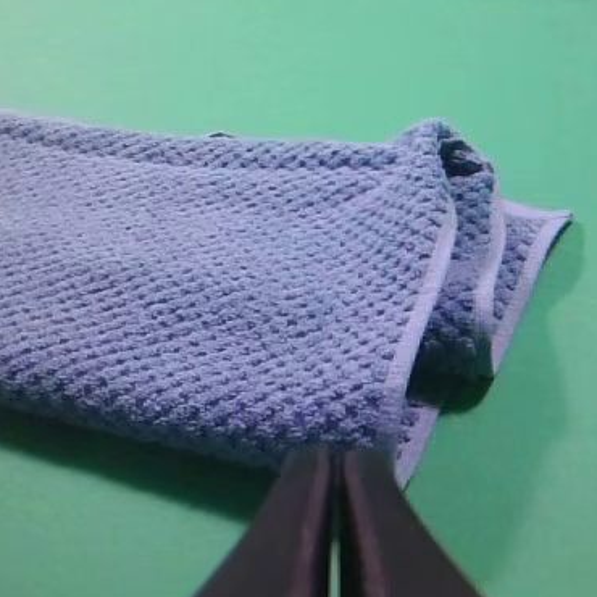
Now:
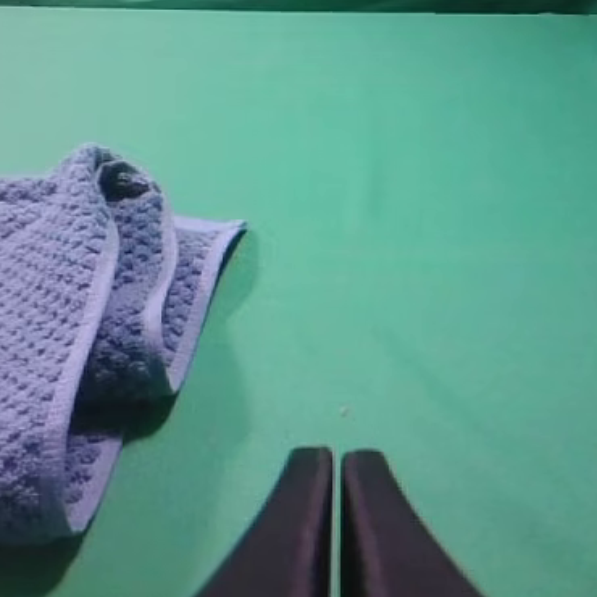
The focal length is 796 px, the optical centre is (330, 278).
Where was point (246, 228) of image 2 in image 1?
[572, 219]
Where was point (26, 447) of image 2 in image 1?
[367, 399]
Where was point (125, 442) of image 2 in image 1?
[441, 413]
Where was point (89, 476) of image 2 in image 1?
[408, 438]
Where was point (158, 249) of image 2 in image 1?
[486, 229]
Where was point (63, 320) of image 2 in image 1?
[403, 286]
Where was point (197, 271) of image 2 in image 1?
[522, 257]
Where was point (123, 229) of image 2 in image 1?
[455, 206]
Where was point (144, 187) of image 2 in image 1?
[478, 167]
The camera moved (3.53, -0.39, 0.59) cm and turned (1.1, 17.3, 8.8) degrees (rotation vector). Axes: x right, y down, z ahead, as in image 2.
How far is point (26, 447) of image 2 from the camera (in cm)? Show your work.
Match in image 1: (367, 399)
Lens distortion: small
Without the rotation = (367, 399) rotated by (-1.1, -17.3, -8.8) degrees = (143, 430)
Parallax in x = 143 − 26 = 117 px
Pixels from centre = 143 − 330 = -187 px
Depth = (focal length × move right − pixels from centre × move ahead) ÷ parallax = (796 × 3.53 − (-187) × 0.59) ÷ 117 = (2809.88 − (-110.33)) ÷ 117 = 2920.21 ÷ 117 = 25.0 cm
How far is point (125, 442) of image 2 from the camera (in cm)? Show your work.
Match in image 1: (441, 413)
Lens distortion: small
Without the rotation = (441, 413) rotated by (-1.1, -17.3, -8.8) degrees = (220, 429)
Parallax in x = 220 − 125 = 95 px
Pixels from centre = 220 − 330 = -110 px
Depth = (focal length × move right − pixels from centre × move ahead) ÷ parallax = (796 × 3.53 − (-110) × 0.59) ÷ 95 = (2809.88 − (-64.9)) ÷ 95 = 2874.78 ÷ 95 = 30.3 cm
